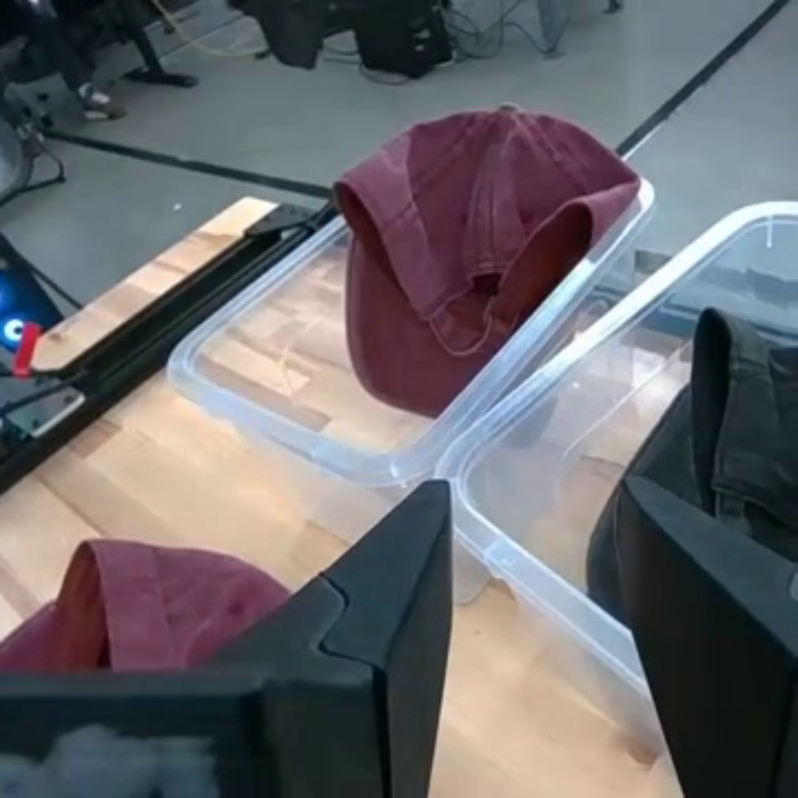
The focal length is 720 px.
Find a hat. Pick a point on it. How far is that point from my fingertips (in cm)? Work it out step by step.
Where the fingertips would meet: at (549, 518), depth ≈ 10.9 cm
Hat: at (479, 202), depth ≈ 46.3 cm
Forward = object depth - fingertip depth = 46.3 - 10.9 = 35.4 cm
Right of the fingertips ≈ -1.0 cm
Down from the fingertips ≈ -14.2 cm
Straight-line distance = √(forward² + right² + down²) = √(35.4² + (-1.0)² + (-14.2)²) = 38.2 cm
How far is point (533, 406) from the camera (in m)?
0.319
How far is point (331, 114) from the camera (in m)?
3.418
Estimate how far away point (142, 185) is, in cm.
326.6
